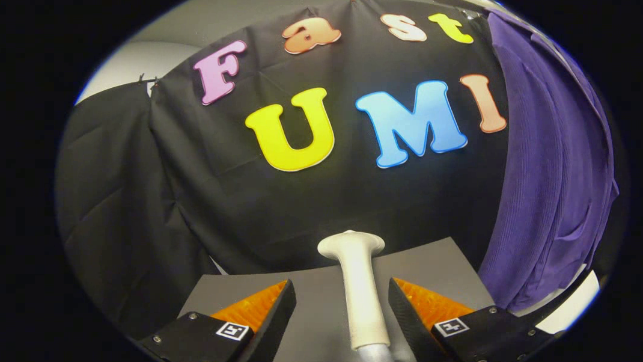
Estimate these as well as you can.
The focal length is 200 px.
- which one closer to camera, the spot at pixel (x=330, y=290) or the spot at pixel (x=345, y=138)? Tell me briefly.
- The spot at pixel (x=330, y=290) is closer.
- what depth is the spot at pixel (x=310, y=258) at
[millimeters] No need to be exact. Tell me briefly.
- Maybe 801 mm.
- How far off is the spot at pixel (x=201, y=187) from whoever took this picture (millimeters)? No need to be exact. Tell me briefly.
- 697 mm or so.
- dist the spot at pixel (x=330, y=290) to the spot at pixel (x=438, y=208) (millimeters)? No need to be exact. Tell me briefly.
- 604 mm or so.
- How far away does the spot at pixel (x=359, y=178) sit from the point where this was shot (millimeters)? No need to be exact. Tell me briefly.
- It's roughly 698 mm from the lens.
- I want to know how far the spot at pixel (x=246, y=199) is from the camera. [millimeters] No need to be exact. Tell me briefly.
- I'd say 740 mm.
